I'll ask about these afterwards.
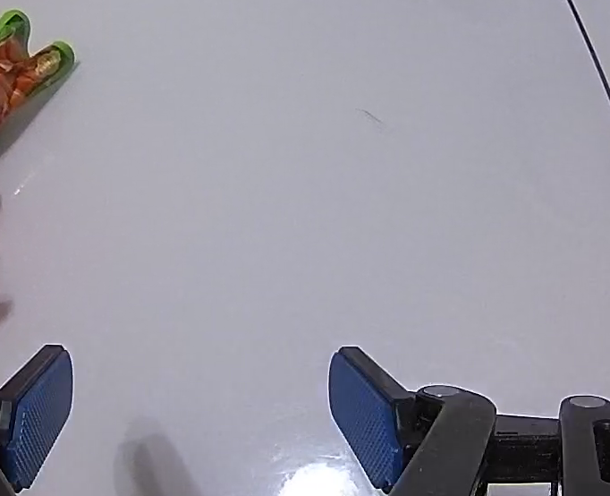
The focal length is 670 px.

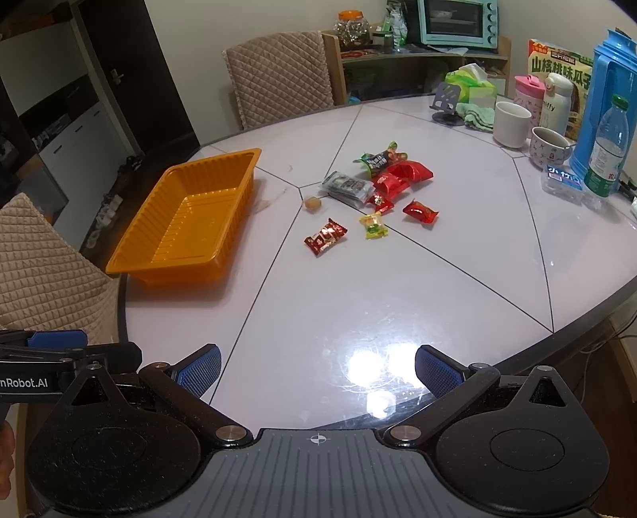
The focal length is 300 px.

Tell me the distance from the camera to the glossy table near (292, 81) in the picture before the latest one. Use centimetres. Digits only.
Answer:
26.0
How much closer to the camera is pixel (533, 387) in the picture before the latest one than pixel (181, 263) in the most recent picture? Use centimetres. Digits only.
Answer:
17.4
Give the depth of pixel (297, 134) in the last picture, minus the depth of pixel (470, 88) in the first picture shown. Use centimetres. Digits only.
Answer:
41.9
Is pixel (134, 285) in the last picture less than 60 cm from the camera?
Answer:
yes
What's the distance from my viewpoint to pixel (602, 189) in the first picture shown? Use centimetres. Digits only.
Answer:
20.3
